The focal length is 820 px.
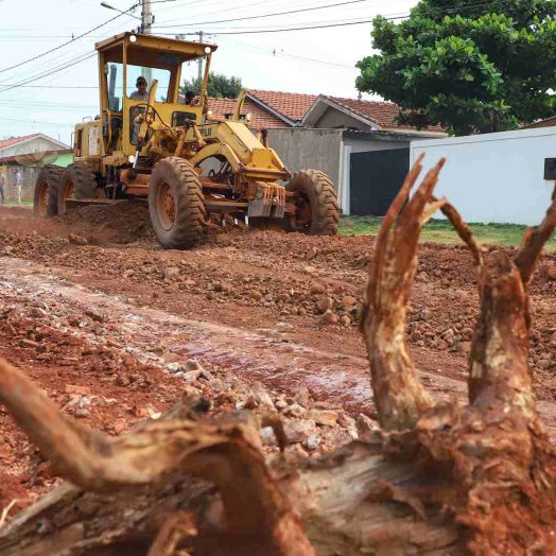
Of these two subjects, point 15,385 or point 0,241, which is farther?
point 0,241

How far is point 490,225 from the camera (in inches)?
696

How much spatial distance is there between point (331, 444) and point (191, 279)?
583cm

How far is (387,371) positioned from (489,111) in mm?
22589

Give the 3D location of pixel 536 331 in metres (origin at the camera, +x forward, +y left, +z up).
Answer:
(6.81, -2.15, -0.45)

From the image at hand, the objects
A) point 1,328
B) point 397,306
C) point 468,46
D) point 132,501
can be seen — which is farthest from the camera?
point 468,46

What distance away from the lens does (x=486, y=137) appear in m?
18.6

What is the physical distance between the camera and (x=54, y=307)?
7981mm

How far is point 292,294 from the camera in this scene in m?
8.50

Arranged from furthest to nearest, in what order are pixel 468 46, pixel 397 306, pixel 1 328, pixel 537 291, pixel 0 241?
1. pixel 468 46
2. pixel 0 241
3. pixel 537 291
4. pixel 1 328
5. pixel 397 306

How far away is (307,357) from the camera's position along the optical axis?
20.2ft

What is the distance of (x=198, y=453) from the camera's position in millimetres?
1520

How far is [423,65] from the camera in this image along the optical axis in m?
22.8

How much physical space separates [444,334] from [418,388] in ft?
16.0

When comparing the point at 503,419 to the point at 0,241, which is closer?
the point at 503,419

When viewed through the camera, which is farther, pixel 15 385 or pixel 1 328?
pixel 1 328

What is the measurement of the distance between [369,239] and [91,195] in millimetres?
5737

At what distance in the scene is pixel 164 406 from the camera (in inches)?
185

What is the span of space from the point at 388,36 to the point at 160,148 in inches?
509

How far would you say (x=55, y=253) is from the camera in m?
12.4

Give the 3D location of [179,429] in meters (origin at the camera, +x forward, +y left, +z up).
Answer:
(1.48, 0.18, -0.27)

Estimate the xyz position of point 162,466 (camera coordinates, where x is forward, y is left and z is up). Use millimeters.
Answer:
(1437, 202, -330)

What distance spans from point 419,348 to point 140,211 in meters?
8.83
